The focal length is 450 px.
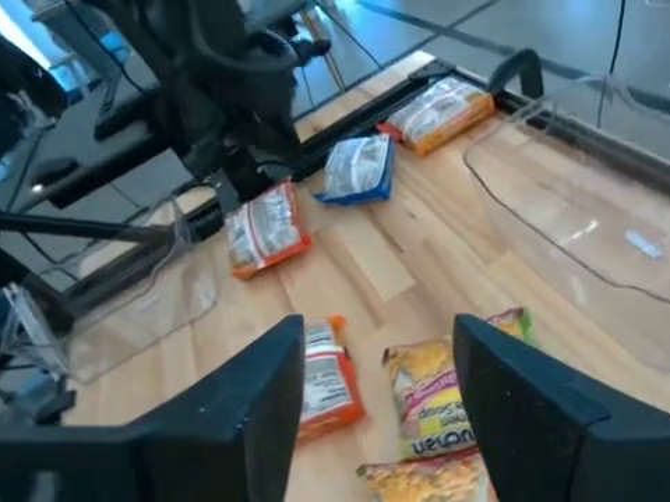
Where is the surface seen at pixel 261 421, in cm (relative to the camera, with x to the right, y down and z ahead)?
(-1.1, 2.5, 6.6)

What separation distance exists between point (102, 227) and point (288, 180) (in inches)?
11.25

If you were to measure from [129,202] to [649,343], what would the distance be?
37.75 inches

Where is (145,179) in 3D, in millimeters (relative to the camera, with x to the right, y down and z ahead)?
(-435, -165, 1043)

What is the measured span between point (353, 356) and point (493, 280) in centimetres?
16.2

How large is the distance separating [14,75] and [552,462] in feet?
14.360

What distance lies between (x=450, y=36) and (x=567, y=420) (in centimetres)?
308.2

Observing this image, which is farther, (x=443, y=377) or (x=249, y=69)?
(x=249, y=69)

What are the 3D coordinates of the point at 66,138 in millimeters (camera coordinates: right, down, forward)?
(-731, -306, 1232)

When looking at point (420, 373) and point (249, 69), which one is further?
point (249, 69)

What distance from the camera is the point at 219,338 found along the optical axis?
1.854ft

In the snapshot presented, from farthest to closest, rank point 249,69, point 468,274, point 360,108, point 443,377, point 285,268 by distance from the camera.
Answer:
point 360,108, point 285,268, point 468,274, point 249,69, point 443,377

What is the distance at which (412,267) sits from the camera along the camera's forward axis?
0.515m

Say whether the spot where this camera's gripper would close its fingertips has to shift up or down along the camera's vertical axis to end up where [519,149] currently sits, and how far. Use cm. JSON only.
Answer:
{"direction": "up", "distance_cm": 14.8}

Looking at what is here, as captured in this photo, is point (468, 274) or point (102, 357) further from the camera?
point (102, 357)

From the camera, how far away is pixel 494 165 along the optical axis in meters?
0.572

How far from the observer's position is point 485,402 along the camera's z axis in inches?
3.42

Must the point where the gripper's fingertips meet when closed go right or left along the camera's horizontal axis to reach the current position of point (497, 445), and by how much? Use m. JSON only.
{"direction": "right", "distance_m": 0.018}

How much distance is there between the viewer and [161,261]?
726mm

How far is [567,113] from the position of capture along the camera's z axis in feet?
1.830

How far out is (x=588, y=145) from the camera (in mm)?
519

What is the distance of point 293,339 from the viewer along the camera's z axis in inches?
3.50

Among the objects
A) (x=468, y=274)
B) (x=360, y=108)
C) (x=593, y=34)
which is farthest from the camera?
(x=593, y=34)

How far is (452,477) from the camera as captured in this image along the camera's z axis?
12.82 inches

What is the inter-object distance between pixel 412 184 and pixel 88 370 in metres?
0.513

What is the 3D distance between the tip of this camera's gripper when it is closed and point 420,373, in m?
0.290

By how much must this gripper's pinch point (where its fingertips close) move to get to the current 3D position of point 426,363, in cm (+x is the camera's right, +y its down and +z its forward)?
(6.6, 7.7, 27.4)
